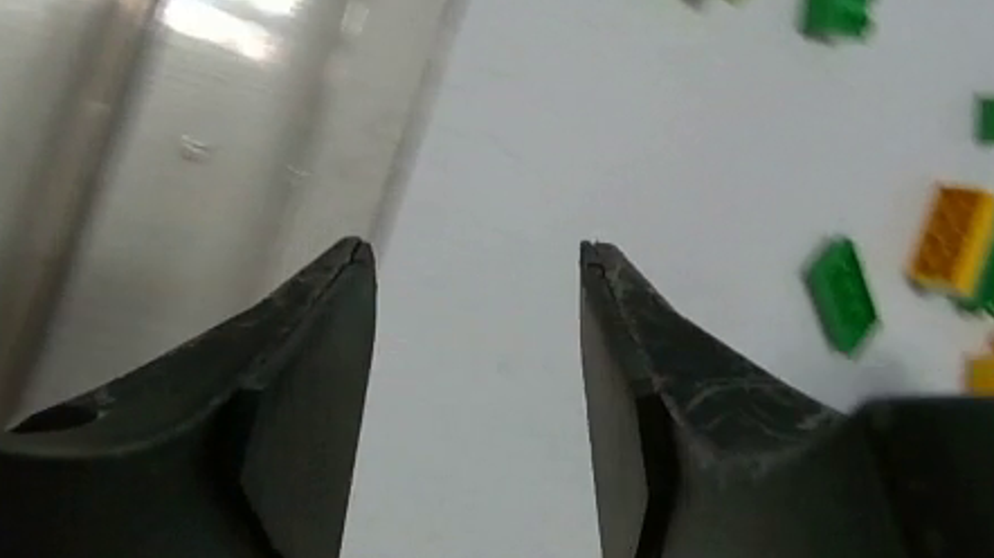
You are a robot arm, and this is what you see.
Measured from the camera, the small green plastic brick at (835, 282) is 19.0in away.
Seen from the wrist camera, the small green plastic brick at (835, 282) is offset from the fingertips by 7.2in to the right.
